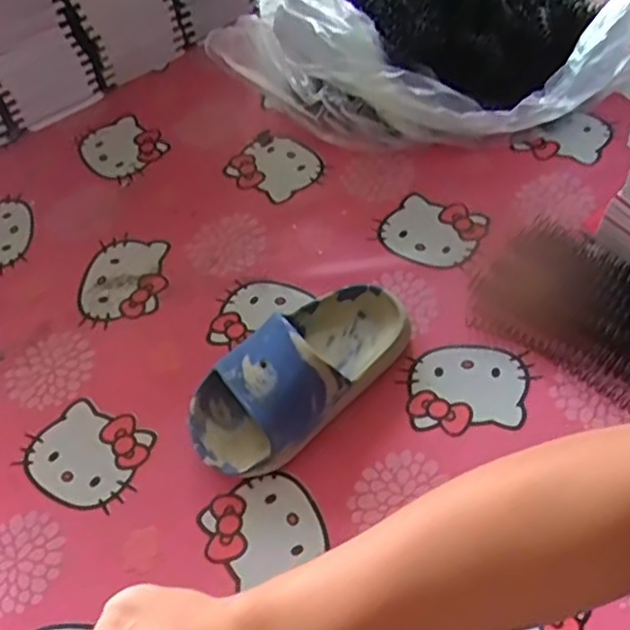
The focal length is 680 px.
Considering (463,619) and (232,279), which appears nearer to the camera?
(463,619)

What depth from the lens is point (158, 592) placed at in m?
0.315

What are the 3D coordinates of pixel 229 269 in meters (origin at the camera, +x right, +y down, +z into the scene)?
(-0.071, -0.038, 0.562)

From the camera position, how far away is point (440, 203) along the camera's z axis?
1.917 ft

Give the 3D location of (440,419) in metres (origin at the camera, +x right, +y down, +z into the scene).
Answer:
(0.088, 0.073, 0.472)

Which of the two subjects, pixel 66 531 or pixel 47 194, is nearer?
pixel 66 531

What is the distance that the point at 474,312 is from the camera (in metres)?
0.516

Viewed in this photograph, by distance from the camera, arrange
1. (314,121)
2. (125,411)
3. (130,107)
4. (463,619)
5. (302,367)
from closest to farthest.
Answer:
(463,619)
(302,367)
(125,411)
(314,121)
(130,107)

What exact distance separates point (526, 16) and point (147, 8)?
1.194 feet

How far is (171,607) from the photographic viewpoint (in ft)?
0.999

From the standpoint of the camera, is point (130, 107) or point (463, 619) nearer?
point (463, 619)

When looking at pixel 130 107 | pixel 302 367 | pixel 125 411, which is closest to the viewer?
pixel 302 367

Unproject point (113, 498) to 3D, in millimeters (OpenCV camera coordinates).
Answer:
(-137, 125, 459)

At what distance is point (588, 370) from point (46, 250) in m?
0.452

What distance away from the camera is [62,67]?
658mm

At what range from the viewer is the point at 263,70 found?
615mm

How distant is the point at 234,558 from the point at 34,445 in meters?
0.172

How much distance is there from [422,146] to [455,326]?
0.183m

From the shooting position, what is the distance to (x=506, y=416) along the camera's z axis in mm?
467

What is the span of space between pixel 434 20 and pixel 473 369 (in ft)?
1.023

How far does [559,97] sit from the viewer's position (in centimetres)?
58.3

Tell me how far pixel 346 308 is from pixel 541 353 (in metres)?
0.146

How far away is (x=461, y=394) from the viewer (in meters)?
0.479
